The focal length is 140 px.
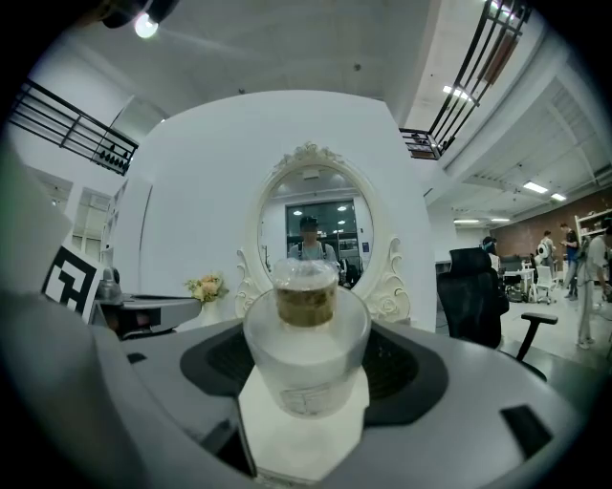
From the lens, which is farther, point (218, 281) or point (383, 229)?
point (218, 281)

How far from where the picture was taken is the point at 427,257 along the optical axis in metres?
0.452

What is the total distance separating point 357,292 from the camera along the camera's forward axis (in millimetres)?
461

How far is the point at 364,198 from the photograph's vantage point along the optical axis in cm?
51.3

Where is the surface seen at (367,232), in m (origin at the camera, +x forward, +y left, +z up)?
(0.514, -0.221, 0.053)

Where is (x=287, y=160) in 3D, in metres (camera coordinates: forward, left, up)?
(0.555, 0.089, 0.364)

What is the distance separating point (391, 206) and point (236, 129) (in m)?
0.951

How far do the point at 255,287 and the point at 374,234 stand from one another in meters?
0.484

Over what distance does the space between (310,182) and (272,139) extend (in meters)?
0.331

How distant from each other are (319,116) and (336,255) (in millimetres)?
723

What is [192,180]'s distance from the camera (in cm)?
63.0

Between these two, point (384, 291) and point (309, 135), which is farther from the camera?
point (309, 135)

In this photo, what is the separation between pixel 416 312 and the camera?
1.390ft

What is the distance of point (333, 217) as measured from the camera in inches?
21.95

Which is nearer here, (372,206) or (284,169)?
(372,206)

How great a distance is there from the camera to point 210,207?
594 mm

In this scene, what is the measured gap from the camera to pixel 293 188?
0.591 metres

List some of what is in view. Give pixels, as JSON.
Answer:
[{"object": "small container", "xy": [306, 350]}]
